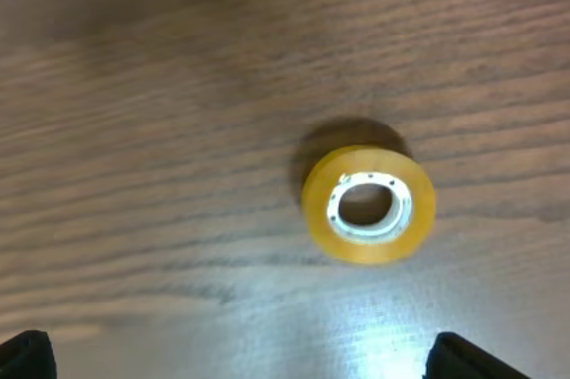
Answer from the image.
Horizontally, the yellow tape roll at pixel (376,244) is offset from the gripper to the right.
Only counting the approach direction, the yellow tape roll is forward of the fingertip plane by 10 cm.
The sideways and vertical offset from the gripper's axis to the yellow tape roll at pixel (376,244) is 6 cm to the right and 3 cm down.
